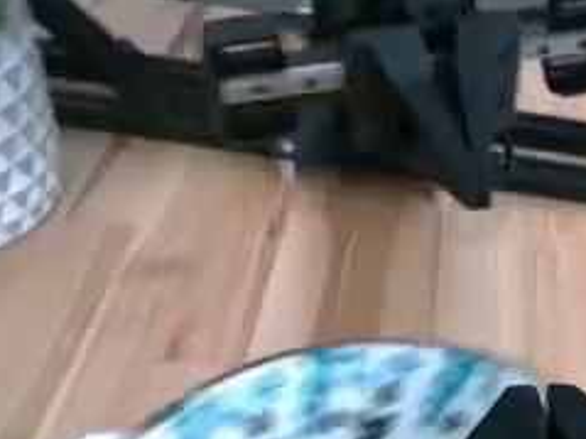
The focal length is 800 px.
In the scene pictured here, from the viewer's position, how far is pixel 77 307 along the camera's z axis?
1.565ft

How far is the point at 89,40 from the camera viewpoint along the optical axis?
1.787 feet

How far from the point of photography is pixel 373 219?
0.531 meters

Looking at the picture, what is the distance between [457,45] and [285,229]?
0.768ft

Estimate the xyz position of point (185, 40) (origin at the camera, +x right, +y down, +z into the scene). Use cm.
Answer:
(-8.1, -14.3, 68.4)

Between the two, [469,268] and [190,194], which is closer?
[469,268]

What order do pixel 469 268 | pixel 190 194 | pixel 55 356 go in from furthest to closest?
pixel 190 194, pixel 469 268, pixel 55 356

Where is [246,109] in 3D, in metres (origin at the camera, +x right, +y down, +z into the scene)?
(-0.017, -0.045, 0.344)

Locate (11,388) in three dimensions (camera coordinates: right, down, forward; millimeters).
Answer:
(-139, 87, 437)

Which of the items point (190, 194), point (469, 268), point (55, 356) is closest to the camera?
point (55, 356)

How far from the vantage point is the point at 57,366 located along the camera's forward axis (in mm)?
447

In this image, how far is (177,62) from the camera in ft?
2.015

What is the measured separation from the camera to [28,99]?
1.569 feet

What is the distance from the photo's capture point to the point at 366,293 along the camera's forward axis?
48.2cm

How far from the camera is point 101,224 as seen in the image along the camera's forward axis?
526mm

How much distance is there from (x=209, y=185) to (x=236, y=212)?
32 millimetres

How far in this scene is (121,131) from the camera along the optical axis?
0.594 meters

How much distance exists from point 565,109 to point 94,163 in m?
0.355

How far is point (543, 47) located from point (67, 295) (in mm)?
299

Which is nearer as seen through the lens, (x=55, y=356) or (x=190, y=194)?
(x=55, y=356)

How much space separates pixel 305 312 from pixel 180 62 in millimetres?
237

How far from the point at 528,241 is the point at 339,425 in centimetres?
38.1
